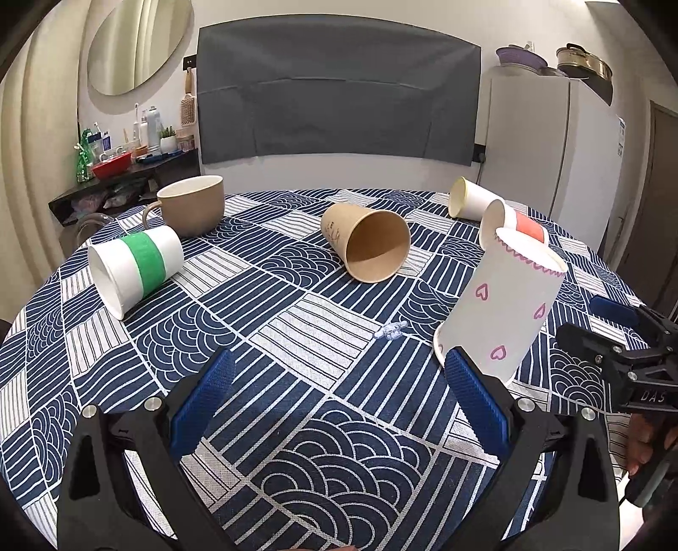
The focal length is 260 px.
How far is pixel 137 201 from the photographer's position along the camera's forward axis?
0.696 m

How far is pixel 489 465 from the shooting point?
0.101 metres

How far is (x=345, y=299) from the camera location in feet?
0.740

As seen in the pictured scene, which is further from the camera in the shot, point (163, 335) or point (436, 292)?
point (436, 292)

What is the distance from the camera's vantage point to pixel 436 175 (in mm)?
1028

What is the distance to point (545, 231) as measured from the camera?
27.6 centimetres

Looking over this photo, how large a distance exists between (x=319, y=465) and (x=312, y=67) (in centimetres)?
106.0

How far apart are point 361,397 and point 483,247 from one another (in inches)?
11.02

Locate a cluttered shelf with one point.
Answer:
(123, 165)

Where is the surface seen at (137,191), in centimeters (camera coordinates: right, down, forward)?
(-71.2, -30.2, 68.9)

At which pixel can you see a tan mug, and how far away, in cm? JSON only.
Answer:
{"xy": [190, 208], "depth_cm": 28.5}

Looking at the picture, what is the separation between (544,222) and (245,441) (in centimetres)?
67.8

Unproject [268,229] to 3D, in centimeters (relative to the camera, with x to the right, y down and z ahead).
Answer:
(-9.2, -6.3, 33.7)

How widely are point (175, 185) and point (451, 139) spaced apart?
106.3 centimetres

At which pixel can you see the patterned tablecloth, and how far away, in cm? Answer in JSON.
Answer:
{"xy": [305, 339], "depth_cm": 18.6}

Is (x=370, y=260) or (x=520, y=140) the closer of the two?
(x=370, y=260)

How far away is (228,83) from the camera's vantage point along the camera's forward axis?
713 mm

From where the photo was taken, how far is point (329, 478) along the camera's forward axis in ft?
0.341

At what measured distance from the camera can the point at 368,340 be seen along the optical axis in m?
0.187

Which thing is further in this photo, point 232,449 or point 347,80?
point 347,80
